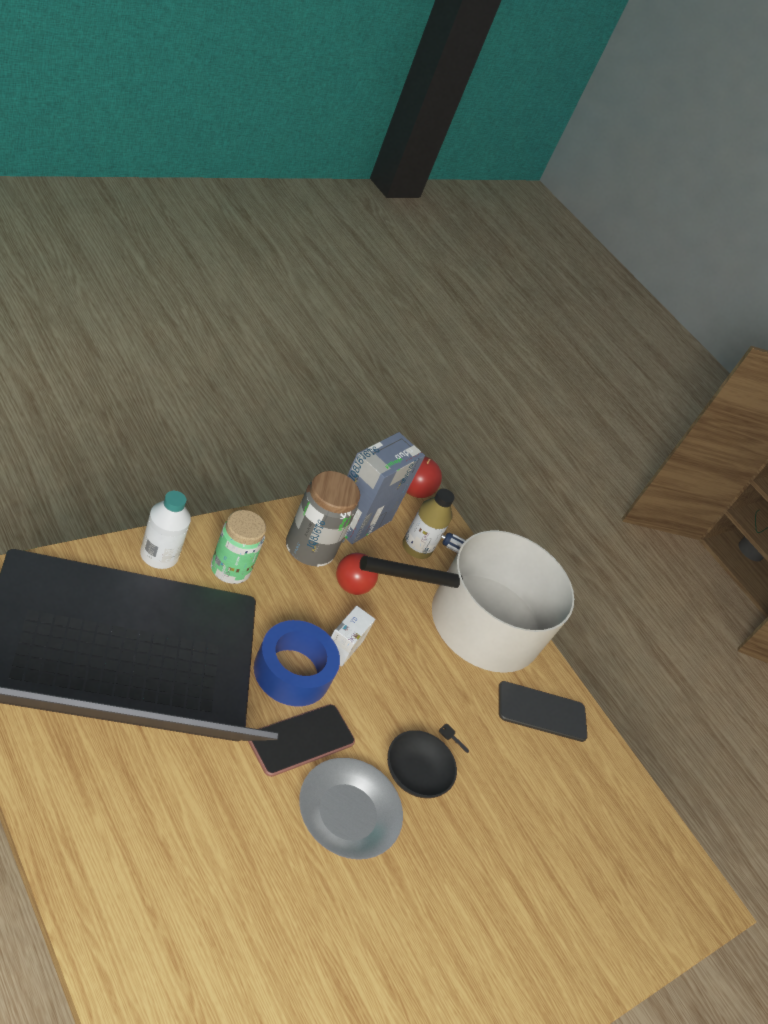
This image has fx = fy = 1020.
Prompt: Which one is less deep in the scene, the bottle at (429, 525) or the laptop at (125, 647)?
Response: The laptop sits closer.

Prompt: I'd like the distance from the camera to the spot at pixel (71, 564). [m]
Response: Around 1.45 m.

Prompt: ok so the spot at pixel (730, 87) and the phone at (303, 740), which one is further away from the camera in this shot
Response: It's the spot at pixel (730, 87).

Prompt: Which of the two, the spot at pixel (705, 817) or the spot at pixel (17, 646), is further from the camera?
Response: It would be the spot at pixel (705, 817).

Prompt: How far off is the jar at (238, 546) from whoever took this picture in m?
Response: The depth is 1.48 m.

